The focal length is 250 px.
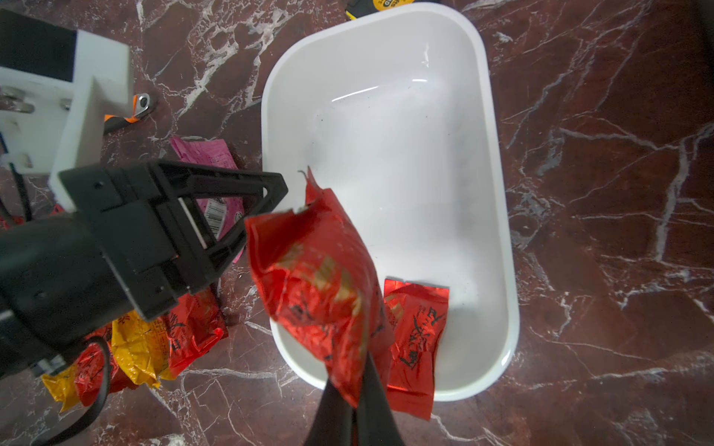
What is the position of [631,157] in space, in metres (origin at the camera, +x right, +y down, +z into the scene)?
(0.211, -0.043, 0.188)

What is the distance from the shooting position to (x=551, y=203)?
199mm

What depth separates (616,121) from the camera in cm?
19.2

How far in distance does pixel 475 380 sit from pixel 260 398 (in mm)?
215

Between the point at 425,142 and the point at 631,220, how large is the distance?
6.30 inches

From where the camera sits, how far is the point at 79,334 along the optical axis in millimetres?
115

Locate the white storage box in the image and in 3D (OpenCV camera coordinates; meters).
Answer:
(385, 134), at (0.033, -0.075, 0.238)

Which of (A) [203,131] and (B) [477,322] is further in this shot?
(A) [203,131]

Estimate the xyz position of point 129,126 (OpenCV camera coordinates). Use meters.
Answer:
(-0.299, -0.116, 0.338)

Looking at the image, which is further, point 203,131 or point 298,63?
point 203,131

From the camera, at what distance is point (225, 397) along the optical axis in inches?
10.57

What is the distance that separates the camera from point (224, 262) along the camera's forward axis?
0.141 metres

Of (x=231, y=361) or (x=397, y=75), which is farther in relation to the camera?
(x=231, y=361)

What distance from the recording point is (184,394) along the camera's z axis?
283 millimetres

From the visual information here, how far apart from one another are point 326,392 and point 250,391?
24.5 centimetres

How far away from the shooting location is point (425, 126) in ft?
0.752

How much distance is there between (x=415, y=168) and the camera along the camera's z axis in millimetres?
229

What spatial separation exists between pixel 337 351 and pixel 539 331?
20.4cm

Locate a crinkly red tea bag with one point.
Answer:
(320, 277)
